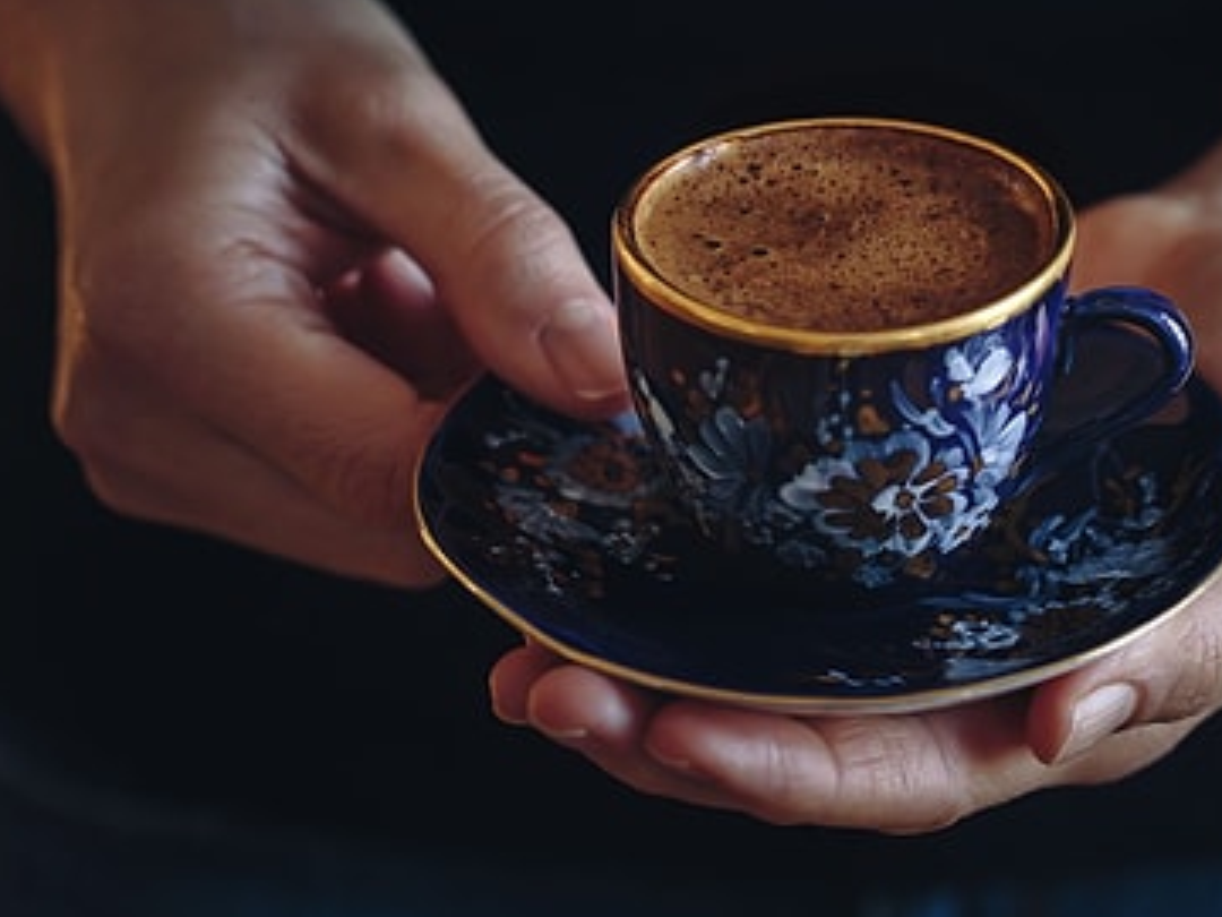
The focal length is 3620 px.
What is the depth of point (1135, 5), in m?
0.600
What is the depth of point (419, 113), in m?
0.511
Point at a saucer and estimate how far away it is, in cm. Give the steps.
Pixel: (823, 657)
Opposite edges: (422, 534), (1216, 568)
Size in the image = √((1216 − 422)² + (568 − 534)²) = 795 px
Actual size ≈ 10.8 cm
Distance from the camera = focal length × actual size / size in the image = 3620 × 10.8 / 795 = 49.2 cm
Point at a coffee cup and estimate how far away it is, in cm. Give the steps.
Pixel: (867, 341)
Opposite edges: (616, 300), (1179, 388)
Size in the image = √((1179 − 616)² + (388 − 300)²) = 570 px
Actual size ≈ 7.7 cm
Distance from the camera = focal length × actual size / size in the image = 3620 × 7.7 / 570 = 48.9 cm
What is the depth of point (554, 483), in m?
0.509
